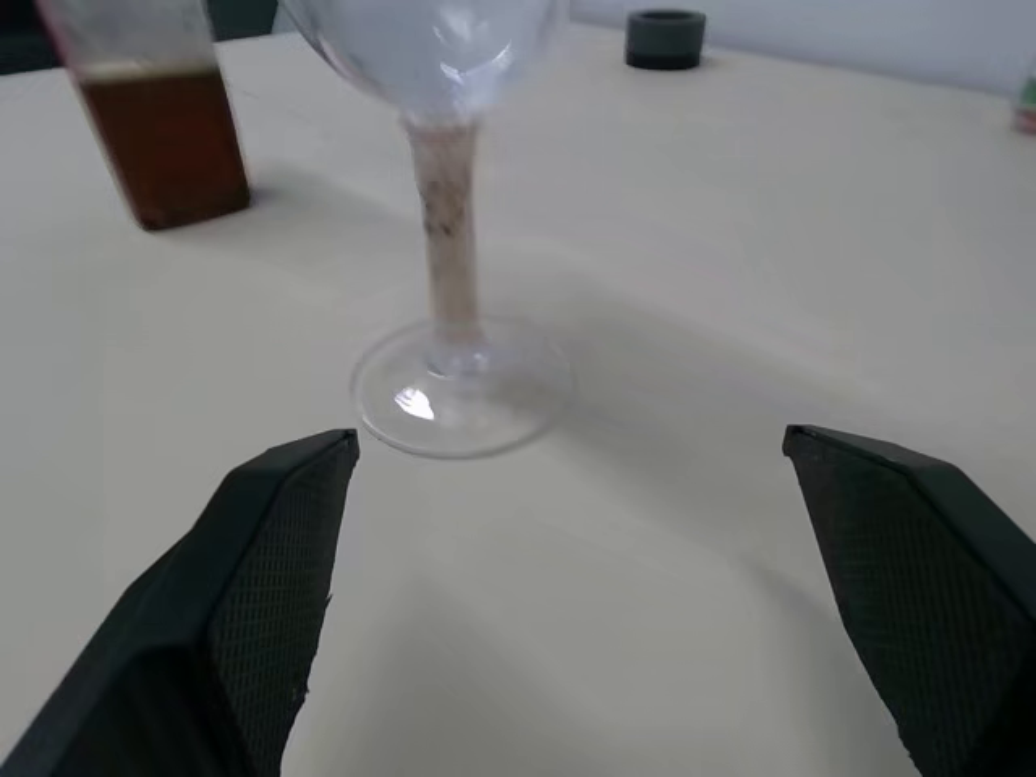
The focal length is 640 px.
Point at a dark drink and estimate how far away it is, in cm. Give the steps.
Pixel: (164, 122)
Edges: (108, 155), (233, 124)
Size in pixels = sqrt((233 - 108)^2 + (155 - 124)^2) = 129 px
Actual size ≈ 5.3 cm
Depth = focal length * actual size / size in pixels = 640 * 5.3 / 129 = 26.3 cm
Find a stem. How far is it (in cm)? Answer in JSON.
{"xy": [444, 149], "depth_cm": 14.1}
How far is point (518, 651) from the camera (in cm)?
12.4
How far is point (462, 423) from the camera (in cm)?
18.4
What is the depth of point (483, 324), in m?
0.22
